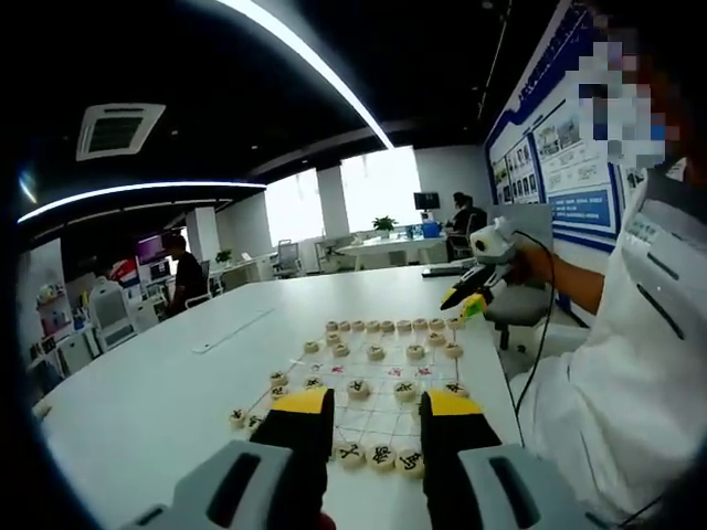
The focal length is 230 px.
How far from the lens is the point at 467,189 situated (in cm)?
407.7

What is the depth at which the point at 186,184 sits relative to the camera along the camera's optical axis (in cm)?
304.8

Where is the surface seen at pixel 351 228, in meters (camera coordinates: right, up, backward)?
(-0.390, 1.226, -4.910)

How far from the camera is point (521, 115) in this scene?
176.1cm

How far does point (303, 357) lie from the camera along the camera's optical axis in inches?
14.88

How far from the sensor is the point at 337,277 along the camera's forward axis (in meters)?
0.991

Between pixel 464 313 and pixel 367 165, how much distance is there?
490.5 cm

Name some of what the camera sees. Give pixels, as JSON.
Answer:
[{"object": "ceiling air vent", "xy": [113, 129]}, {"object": "large white table", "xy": [166, 387]}]

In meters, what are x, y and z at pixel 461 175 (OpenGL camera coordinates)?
(1.810, 2.195, -4.048)

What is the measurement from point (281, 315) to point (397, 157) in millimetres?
4680

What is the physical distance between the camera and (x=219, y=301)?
2.963ft

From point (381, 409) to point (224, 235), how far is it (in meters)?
7.241

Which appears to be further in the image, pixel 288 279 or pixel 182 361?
pixel 288 279

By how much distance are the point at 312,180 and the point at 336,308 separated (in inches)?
204.34

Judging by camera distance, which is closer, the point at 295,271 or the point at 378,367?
the point at 378,367

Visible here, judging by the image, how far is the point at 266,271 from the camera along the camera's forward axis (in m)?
4.129

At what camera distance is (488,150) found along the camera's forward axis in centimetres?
345.3

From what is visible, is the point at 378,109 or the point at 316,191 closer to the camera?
the point at 378,109
